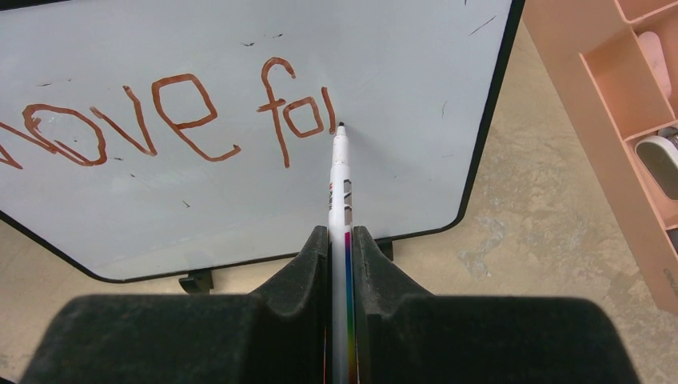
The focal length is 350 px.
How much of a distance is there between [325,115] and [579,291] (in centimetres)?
29.2

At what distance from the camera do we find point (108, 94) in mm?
159

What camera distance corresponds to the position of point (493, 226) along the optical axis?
31.7 centimetres

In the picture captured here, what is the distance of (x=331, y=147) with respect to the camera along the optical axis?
0.659 ft

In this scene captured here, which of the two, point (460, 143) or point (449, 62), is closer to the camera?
point (449, 62)

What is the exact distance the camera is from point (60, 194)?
0.665 ft

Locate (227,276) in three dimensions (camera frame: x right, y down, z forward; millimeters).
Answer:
(-105, 70, 308)

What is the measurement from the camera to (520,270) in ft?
1.03

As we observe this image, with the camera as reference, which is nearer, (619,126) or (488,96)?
(488,96)

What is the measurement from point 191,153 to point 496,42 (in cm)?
16.7

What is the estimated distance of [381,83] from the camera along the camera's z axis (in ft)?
0.57

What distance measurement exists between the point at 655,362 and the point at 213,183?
1.344ft

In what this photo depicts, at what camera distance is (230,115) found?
176 millimetres

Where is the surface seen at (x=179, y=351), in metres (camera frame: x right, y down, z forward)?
(-0.015, 0.014, 0.031)

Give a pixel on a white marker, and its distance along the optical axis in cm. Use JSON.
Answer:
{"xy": [339, 200], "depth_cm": 14.8}

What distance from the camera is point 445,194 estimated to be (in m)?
0.25

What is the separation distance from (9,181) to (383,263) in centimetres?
21.8

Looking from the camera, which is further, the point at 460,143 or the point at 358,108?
the point at 460,143
